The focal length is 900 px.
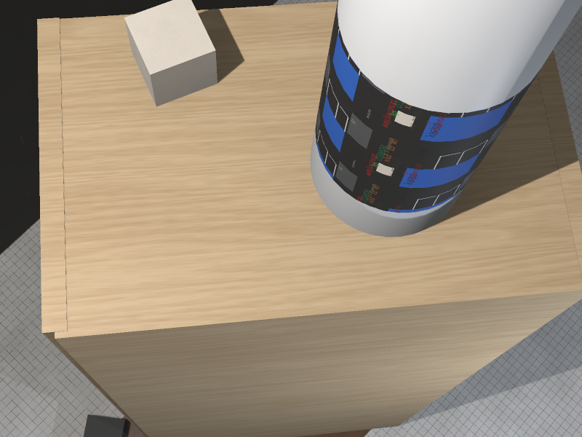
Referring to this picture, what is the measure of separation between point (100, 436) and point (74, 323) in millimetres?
636

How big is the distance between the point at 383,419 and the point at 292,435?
0.13m

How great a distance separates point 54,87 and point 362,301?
0.702ft

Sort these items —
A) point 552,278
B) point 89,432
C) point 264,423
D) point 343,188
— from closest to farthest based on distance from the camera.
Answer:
1. point 343,188
2. point 552,278
3. point 264,423
4. point 89,432

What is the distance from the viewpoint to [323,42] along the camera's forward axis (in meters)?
0.54

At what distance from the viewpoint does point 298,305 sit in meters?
0.48

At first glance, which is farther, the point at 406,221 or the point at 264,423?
the point at 264,423

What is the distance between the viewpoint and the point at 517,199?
508mm

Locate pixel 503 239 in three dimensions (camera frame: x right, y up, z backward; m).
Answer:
(0.118, -0.012, -0.499)

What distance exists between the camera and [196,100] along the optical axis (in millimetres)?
518

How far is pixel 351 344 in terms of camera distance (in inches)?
22.42

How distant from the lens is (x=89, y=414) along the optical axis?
1072 mm

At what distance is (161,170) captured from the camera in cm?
50.2

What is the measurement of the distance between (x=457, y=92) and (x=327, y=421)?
69.9 centimetres

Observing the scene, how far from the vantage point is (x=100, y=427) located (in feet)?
3.50

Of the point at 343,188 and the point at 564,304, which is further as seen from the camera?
the point at 564,304

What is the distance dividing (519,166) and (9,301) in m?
0.81

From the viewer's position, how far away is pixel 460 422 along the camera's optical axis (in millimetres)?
1123

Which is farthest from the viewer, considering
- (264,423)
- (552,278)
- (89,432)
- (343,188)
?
(89,432)

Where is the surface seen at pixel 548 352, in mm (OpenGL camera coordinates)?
(332, -172, -1159)

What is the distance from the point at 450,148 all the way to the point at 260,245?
14.3 centimetres

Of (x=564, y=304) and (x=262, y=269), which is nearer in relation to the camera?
(x=262, y=269)

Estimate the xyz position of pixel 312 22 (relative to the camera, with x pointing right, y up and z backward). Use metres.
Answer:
(0.013, 0.118, -0.539)
